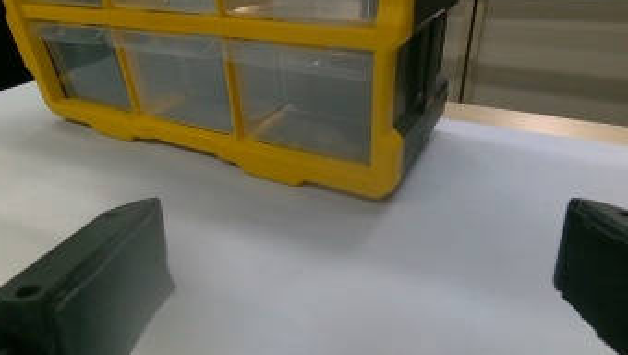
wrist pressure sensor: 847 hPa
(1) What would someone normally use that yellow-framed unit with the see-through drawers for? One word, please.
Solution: Storage
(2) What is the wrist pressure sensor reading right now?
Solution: 847 hPa
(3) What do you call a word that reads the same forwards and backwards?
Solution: A palindrome
(4) If I'm looking through this camera, how far away is the point at <386, 241>? [millimeters]
Solution: Approx. 248 mm
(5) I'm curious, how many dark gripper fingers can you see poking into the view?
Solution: There are two dark gripper fingers in view.
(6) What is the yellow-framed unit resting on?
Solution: The yellow-framed unit is resting on a white surface.
(7) Roughly how far is the point at <410, 113> from the cabinet at <229, 65> in the actual scene? [millimeters]
Solution: Approx. 137 mm
